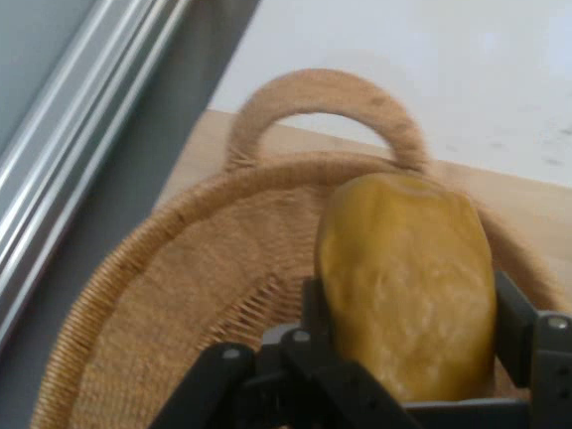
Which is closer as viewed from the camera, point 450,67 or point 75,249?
point 450,67

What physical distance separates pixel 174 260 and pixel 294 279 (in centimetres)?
7.5

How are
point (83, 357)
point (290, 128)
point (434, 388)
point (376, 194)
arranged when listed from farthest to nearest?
point (290, 128), point (83, 357), point (376, 194), point (434, 388)

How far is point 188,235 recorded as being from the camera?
35.1 cm

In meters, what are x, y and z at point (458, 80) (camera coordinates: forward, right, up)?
(0.410, 0.118, 0.092)

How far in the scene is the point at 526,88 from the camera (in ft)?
1.298

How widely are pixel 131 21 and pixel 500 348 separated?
1.550ft

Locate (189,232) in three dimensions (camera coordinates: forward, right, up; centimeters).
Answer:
(35.0, -5.6, -1.1)

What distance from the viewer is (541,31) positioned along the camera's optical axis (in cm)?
41.0

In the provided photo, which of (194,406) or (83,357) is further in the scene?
(83,357)

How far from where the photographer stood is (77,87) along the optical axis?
51.4 cm

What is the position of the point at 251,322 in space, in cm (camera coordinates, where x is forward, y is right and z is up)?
(37.2, -2.1, -6.7)

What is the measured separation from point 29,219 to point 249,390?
1.335 feet

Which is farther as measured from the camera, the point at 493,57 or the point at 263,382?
the point at 493,57

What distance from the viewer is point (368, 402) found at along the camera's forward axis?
102mm

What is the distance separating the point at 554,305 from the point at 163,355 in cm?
22.0

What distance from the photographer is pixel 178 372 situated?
36.7 centimetres

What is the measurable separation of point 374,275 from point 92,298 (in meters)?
0.217

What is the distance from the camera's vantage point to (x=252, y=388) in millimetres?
127

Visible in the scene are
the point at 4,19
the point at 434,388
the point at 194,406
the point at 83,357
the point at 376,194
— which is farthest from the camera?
the point at 4,19

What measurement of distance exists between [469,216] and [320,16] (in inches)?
12.87

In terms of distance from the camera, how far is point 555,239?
0.345 m

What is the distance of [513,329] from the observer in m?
0.149
